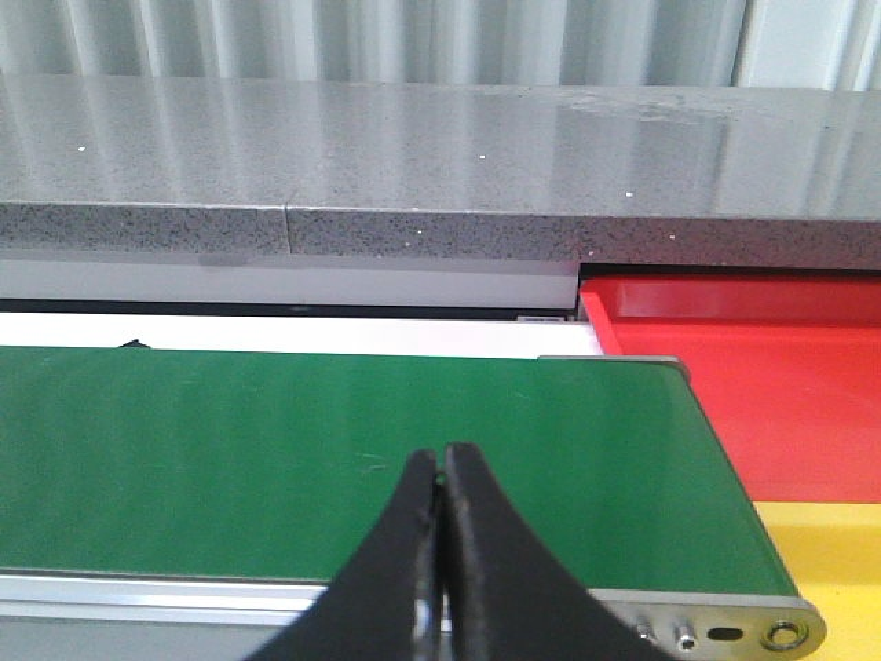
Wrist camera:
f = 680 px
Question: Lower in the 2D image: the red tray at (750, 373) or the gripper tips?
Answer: The gripper tips.

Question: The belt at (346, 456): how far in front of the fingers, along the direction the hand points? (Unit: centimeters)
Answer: 15 centimeters.

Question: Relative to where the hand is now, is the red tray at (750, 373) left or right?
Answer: Right.

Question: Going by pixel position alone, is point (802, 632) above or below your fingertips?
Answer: Below.

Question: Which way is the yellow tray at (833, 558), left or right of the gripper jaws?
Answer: Right.

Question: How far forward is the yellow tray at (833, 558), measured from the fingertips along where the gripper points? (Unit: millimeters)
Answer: 158 millimeters.

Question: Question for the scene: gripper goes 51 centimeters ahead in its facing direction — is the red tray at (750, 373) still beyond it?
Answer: No.

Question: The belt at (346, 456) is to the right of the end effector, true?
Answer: No.

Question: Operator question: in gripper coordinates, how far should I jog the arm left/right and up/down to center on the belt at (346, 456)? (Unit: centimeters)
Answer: 4 centimeters left, 9 centimeters down.

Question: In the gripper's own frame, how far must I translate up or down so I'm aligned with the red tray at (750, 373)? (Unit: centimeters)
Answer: 14 centimeters down.

